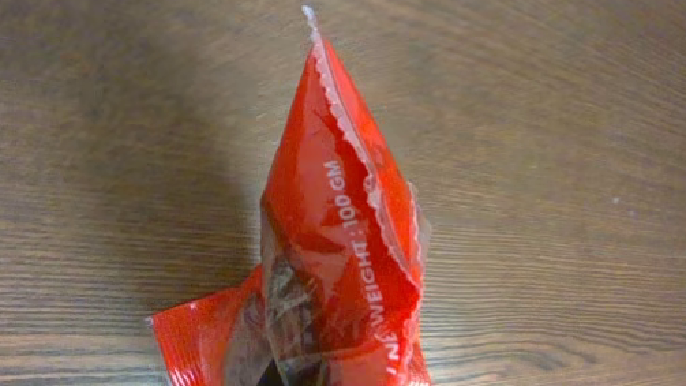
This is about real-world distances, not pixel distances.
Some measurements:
distance from point (381,291) to point (617,74)? -> It's about 301 mm.
If you measured from the camera, how much farther would point (617,74) be than point (405,374)? -> Around 231 mm deeper.
Estimate how far point (405,374) lies from point (570,62) in the physical scene. -> Approximately 262 mm.
If I'm looking through this camera, how far away is point (473,171)? -> It's 236 mm away.
